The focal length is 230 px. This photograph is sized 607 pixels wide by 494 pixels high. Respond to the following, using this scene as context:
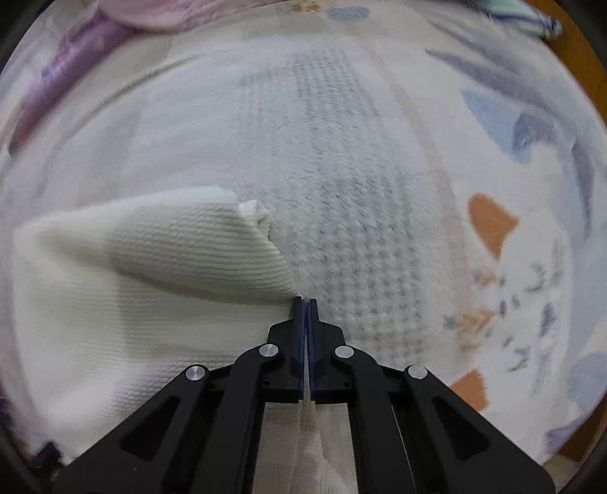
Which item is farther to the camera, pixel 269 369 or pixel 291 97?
pixel 291 97

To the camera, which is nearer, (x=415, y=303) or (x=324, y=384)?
(x=324, y=384)

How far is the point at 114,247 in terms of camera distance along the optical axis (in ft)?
0.311

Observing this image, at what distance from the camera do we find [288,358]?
7.7cm

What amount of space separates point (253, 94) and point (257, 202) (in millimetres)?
106

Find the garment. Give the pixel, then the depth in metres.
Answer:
(151, 274), 0.102 metres

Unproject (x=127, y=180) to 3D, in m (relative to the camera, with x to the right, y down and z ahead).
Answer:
(-0.150, -0.057, 0.152)

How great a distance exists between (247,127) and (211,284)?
113mm

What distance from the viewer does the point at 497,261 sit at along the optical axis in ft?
0.377

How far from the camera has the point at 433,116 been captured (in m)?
0.139

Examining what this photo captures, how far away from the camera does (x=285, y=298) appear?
0.390 ft

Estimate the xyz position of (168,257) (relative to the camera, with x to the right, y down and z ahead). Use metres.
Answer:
(-0.065, 0.005, 0.099)

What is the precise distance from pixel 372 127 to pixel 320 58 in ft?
0.329

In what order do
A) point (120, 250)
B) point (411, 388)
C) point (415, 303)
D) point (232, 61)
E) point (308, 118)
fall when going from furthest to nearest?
point (232, 61), point (308, 118), point (415, 303), point (120, 250), point (411, 388)

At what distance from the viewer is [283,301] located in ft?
0.394

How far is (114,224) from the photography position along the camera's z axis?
9.6 cm

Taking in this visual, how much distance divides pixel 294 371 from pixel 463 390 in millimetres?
122

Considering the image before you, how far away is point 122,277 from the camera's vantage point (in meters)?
0.103
